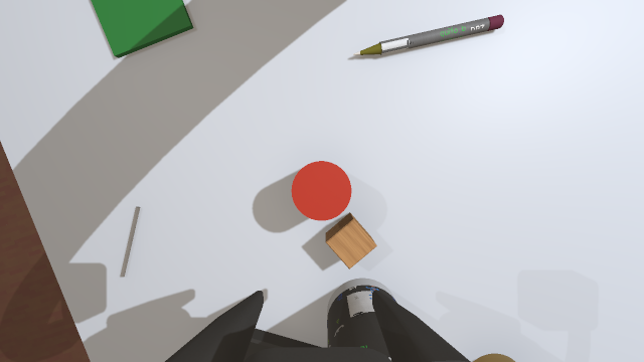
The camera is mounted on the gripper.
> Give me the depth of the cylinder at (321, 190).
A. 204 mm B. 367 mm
A
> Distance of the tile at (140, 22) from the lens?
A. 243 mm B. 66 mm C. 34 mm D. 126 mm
A
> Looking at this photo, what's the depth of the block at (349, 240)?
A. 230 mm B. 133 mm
A
